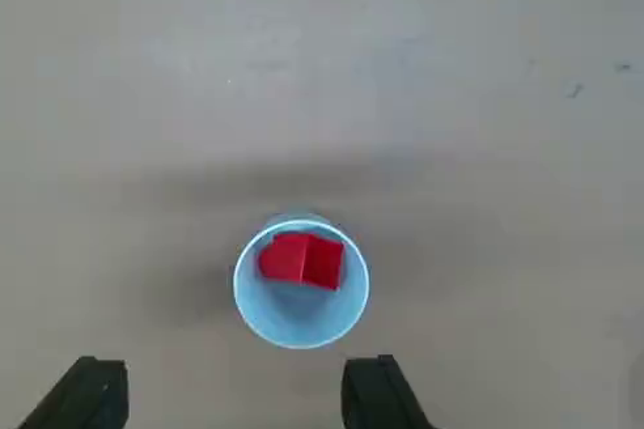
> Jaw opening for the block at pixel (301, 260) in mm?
31 mm.
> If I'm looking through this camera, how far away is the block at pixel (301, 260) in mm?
310 mm.
